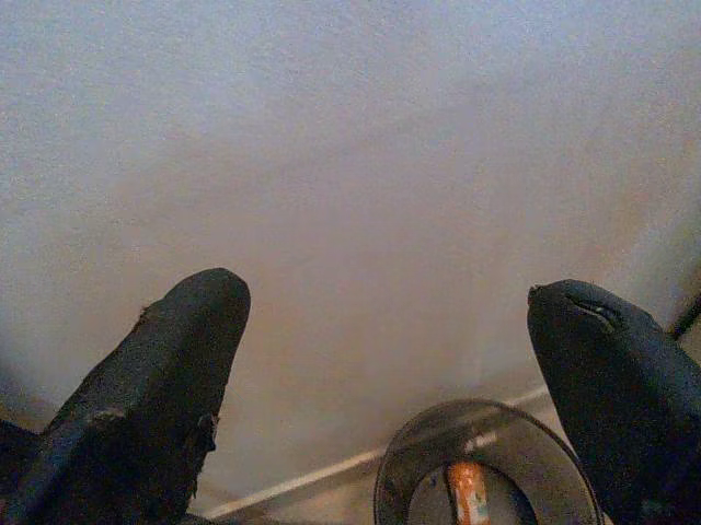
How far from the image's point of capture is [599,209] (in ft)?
1.26

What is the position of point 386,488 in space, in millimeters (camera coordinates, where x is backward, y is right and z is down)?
(-594, 42, 301)

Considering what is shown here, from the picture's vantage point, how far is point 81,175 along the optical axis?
0.23 m

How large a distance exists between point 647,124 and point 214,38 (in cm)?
30.3

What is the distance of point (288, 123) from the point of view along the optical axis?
0.24 meters

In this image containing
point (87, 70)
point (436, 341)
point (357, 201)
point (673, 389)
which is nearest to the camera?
point (673, 389)

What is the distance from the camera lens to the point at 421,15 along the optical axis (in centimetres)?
21.7

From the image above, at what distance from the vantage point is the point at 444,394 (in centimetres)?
60.6

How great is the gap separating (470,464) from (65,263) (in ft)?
2.03

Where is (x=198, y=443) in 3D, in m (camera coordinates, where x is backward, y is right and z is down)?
(-0.074, -0.026, 0.030)

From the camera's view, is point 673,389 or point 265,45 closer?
point 673,389

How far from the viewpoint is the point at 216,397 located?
0.08m

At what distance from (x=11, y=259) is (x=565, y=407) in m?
0.29

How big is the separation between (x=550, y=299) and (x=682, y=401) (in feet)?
0.12

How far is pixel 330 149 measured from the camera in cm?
26.1

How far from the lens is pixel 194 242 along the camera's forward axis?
11.12 inches

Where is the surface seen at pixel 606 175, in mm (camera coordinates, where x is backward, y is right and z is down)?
(-352, 201, -71)

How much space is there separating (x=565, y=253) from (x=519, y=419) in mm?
286

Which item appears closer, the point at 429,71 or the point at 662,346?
the point at 662,346

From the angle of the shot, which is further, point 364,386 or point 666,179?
point 364,386

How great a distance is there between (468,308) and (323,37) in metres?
0.32

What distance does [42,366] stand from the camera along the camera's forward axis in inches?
12.76

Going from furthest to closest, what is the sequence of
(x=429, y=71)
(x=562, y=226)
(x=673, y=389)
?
1. (x=562, y=226)
2. (x=429, y=71)
3. (x=673, y=389)
